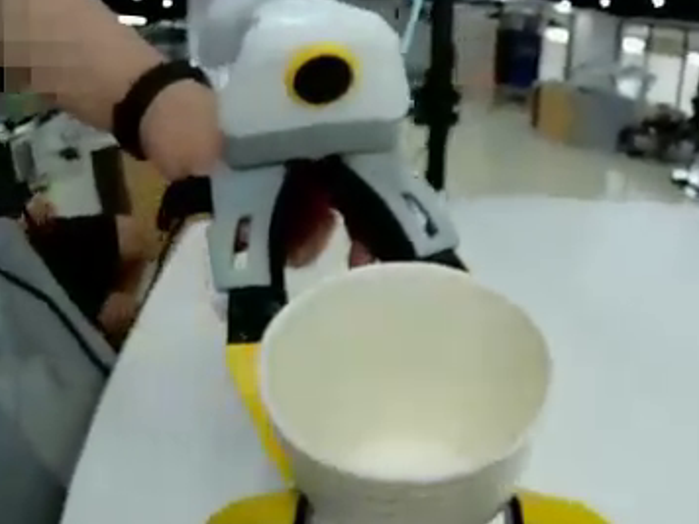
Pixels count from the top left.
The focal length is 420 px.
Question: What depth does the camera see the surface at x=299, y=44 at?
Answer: That's 135 mm.

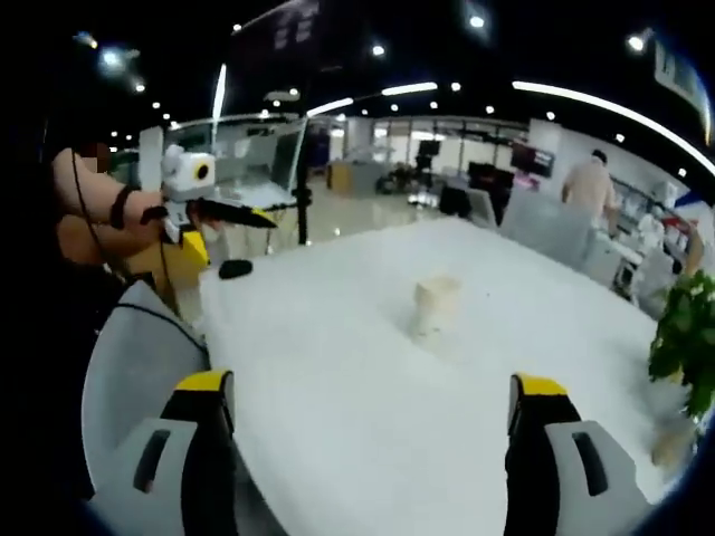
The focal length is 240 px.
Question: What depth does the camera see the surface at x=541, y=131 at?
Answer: That's 3217 mm.

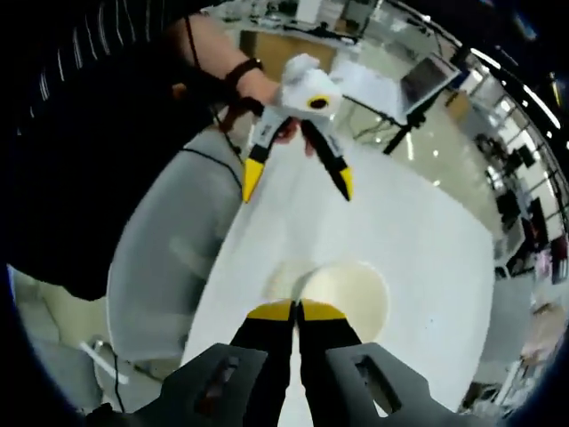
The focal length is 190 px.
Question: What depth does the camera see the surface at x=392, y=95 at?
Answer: That's 472 mm.

